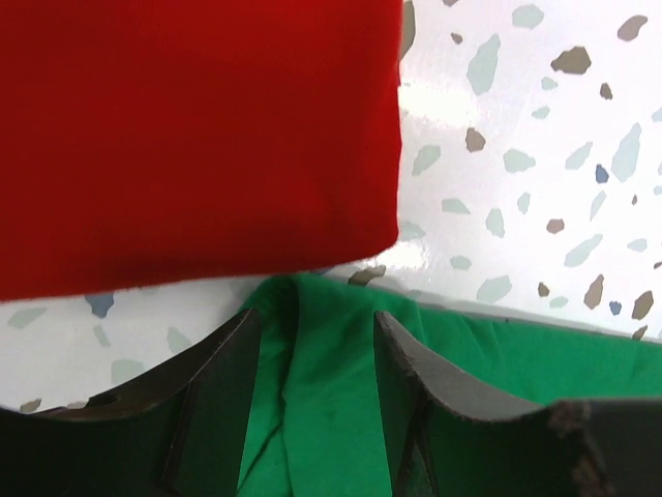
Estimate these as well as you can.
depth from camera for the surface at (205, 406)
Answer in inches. around 3.3 in
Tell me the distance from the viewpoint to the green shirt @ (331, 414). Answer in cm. around 19.2 cm
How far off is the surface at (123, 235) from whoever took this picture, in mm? around 83 mm
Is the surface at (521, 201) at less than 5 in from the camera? no
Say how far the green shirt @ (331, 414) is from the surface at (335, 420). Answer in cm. around 0.5 cm
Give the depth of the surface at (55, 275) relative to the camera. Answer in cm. around 8.3 cm
